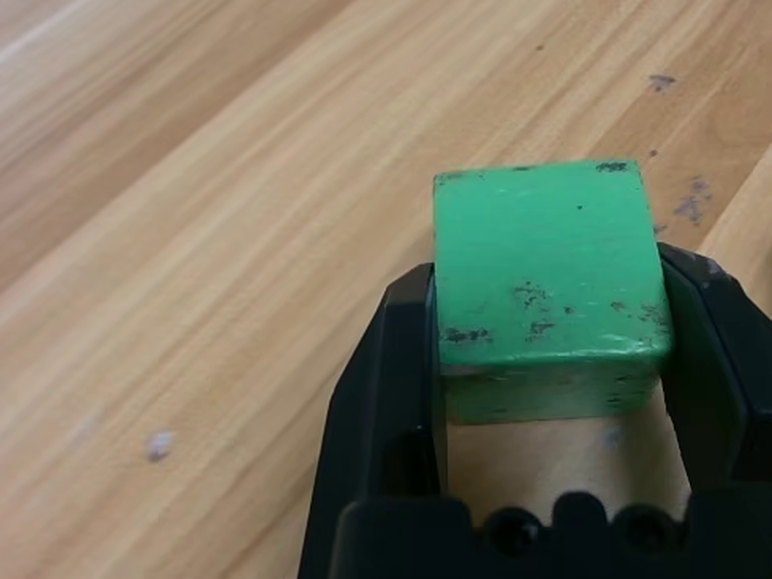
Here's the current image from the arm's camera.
Input: Judging by the image, how wide do you think the green block at (554, 328) is?
A: 2.7 cm
B: 4.0 cm
C: 5.7 cm
Output: B
Input: Depth to the green block at (554, 328), please.
A: 20.7 cm
B: 5.5 cm
C: 10.7 cm
D: 2.8 cm
Output: C
